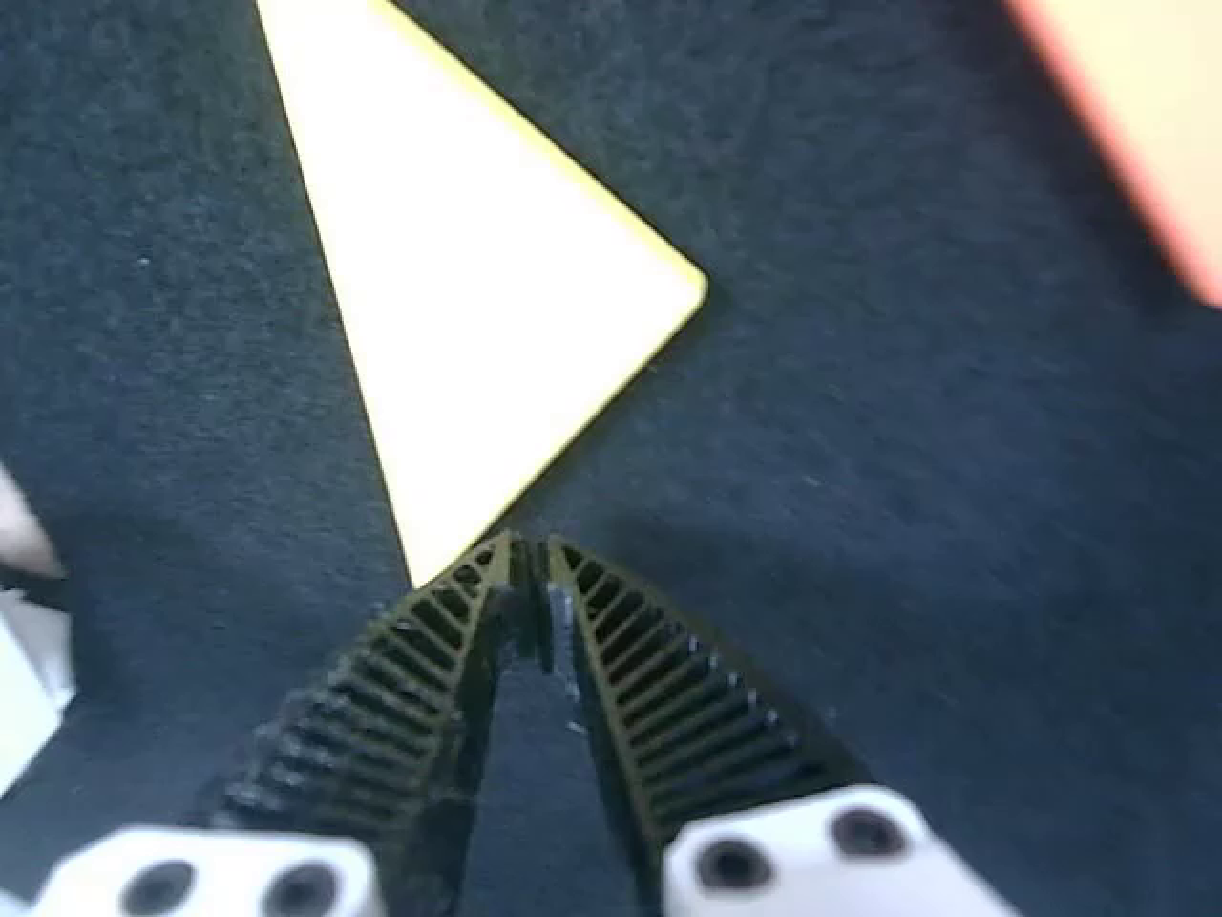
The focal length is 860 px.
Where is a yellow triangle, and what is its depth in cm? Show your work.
Location: (506, 295)
Edge pixels: (336, 293), (631, 214)
Size in the image = √((631 − 336)² + (293 − 214)²) = 305 px
Physical size ≈ 4.5 cm
Distance from the camera = focal length × physical size / size in the image = 860 × 4.5 / 305 = 12.7 cm
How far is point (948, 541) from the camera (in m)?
0.131
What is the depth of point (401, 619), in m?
0.108
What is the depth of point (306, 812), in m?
0.083
